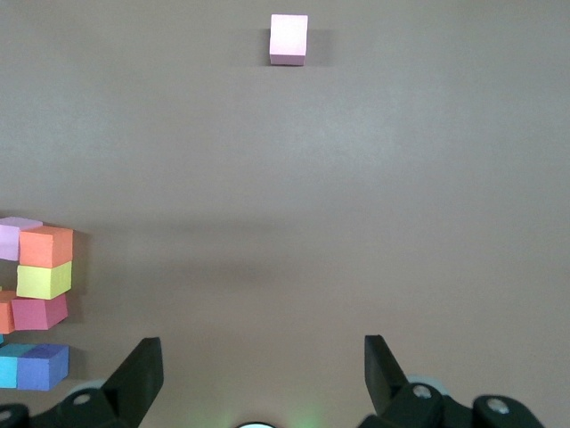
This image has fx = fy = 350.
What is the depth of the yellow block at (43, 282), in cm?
65.5
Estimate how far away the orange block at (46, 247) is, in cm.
64.0
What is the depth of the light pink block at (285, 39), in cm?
57.0
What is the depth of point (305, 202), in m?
0.651
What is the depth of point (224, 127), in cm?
63.4
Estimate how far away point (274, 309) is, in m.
0.683
